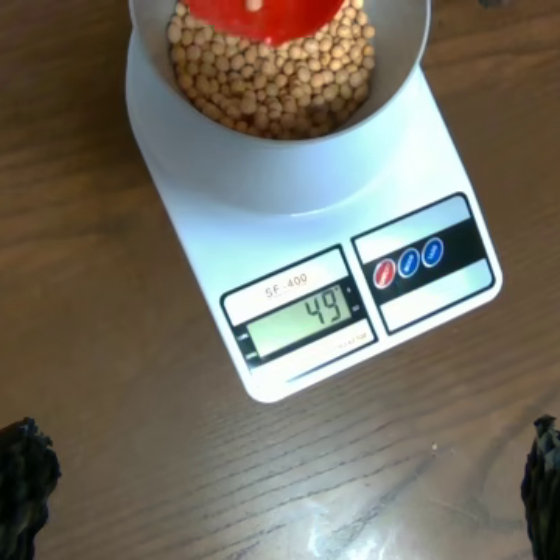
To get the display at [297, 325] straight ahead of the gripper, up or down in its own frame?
Down.
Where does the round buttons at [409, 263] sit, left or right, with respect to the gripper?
Right.
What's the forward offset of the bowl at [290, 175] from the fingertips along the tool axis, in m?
0.149 m.
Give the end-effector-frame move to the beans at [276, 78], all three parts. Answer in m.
Left: 0.007 m, then up: 0.054 m, then forward: 0.172 m.
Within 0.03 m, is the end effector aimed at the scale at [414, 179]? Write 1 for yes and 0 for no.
0
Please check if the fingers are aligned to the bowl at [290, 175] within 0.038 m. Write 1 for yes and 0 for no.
1
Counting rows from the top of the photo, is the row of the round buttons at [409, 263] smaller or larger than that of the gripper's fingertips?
Smaller.
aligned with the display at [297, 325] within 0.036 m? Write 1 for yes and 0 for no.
0
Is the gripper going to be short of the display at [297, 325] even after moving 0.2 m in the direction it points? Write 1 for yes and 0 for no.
0
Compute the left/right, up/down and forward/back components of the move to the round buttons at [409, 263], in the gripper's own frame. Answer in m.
Right: 0.062 m, then down: 0.037 m, then forward: 0.173 m.
